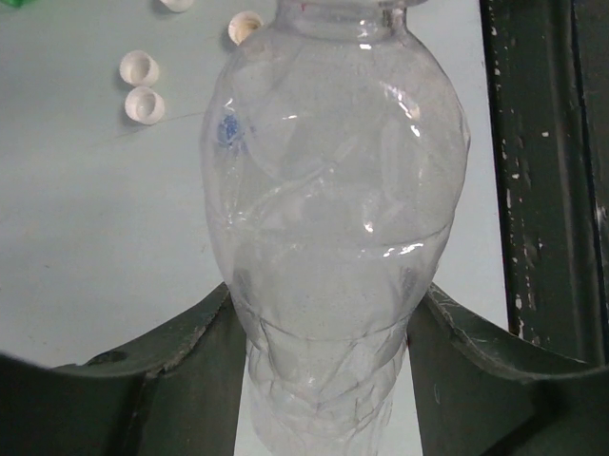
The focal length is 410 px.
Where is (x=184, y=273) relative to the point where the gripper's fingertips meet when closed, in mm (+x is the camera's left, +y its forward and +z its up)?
(113, 213, -21)

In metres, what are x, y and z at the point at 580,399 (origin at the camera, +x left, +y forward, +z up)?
(-0.034, 0.047, -0.021)

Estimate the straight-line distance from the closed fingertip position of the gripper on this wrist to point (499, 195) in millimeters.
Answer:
213

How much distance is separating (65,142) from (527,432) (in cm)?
44.4

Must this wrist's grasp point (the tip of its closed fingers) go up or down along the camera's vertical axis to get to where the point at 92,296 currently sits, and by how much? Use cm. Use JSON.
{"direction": "down", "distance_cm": 4.4}

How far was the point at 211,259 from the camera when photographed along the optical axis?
1.169 ft

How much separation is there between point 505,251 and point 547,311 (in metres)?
0.05

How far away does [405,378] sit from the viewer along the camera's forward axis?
309 mm

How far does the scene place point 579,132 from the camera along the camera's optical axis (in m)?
0.29

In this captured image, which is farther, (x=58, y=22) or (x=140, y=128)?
(x=58, y=22)

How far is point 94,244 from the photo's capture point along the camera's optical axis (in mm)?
386

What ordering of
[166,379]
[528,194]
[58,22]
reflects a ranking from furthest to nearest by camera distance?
[58,22], [528,194], [166,379]

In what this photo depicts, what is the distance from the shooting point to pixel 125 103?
0.39m

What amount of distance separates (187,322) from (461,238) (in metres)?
0.26

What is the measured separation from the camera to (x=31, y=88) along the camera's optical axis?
0.42 meters

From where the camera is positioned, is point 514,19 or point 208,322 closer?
point 208,322

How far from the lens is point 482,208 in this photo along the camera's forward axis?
0.30m

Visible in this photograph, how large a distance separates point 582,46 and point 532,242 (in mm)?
153

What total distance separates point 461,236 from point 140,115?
29.6cm

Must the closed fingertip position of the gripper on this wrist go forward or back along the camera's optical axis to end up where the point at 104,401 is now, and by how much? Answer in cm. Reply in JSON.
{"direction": "back", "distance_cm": 9.8}

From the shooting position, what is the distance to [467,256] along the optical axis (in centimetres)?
30.3

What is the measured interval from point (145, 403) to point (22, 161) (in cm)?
44.0

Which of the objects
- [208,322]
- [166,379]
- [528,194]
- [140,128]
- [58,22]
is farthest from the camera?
[58,22]

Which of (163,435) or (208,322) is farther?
(208,322)

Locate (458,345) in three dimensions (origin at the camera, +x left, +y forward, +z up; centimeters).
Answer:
(-3.2, 8.3, -2.5)

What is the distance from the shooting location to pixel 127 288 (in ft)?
1.23

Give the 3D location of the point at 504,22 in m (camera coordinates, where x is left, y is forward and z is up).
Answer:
(-0.157, 0.306, 0.162)
